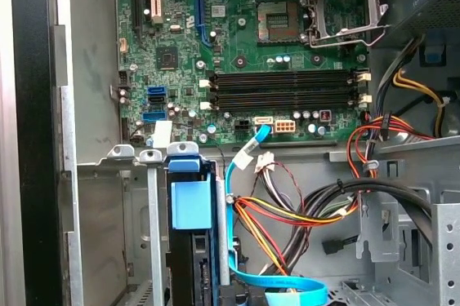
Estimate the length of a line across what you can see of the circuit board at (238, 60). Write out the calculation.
Actual size: about 23.9 cm
Edges: (119, 60), (365, 60)
Apparent size = 365 - 119 = 246 px
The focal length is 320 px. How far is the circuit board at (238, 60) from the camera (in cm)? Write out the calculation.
Distance = focal length * actual size / apparent size = 320 * 23.9 / 246 = 31.1 cm
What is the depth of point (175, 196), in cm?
17.4
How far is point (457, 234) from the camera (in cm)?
17.0
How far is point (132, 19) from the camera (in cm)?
30.8
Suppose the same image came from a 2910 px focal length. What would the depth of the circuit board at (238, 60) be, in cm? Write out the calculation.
Distance = focal length * actual size / apparent size = 2910 * 23.9 / 246 = 282.7 cm
